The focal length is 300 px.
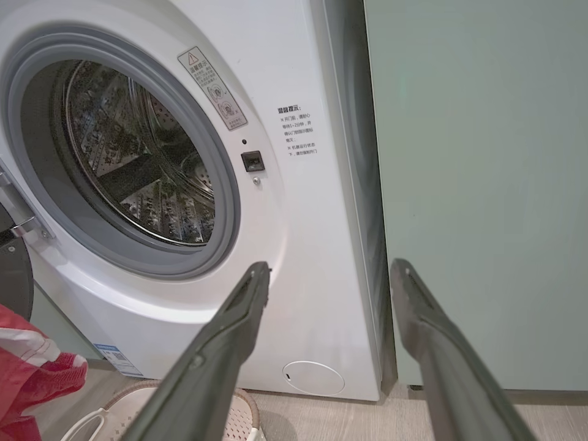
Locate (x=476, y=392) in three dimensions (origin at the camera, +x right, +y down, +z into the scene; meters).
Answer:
(0.037, 0.035, 0.056)

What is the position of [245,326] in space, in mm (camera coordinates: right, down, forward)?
(-13, 28, 81)

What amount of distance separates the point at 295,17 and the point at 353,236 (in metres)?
0.222

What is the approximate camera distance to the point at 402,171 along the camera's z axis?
0.287 m

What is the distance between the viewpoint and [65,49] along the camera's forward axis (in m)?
0.331

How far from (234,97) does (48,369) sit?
29.6 cm

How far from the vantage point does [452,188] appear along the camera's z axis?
0.282 meters

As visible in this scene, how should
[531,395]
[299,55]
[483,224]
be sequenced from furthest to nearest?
[531,395], [483,224], [299,55]

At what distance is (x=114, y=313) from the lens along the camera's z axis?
57.1cm

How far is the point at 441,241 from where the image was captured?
0.317m

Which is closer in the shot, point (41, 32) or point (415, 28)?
point (415, 28)

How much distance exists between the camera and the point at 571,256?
0.285 meters

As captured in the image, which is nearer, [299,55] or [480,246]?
[299,55]

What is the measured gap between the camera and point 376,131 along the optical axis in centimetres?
27.3

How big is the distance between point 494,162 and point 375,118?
11.8 cm

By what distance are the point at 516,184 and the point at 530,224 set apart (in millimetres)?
51

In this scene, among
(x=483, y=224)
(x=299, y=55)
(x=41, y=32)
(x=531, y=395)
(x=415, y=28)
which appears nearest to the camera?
(x=415, y=28)

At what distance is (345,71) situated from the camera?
10.33 inches

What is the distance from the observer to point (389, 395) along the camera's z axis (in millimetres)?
549

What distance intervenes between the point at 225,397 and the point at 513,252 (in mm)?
345

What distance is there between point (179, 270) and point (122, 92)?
44.6 cm

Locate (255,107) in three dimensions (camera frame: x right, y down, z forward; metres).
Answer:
(-0.036, -0.107, 0.289)
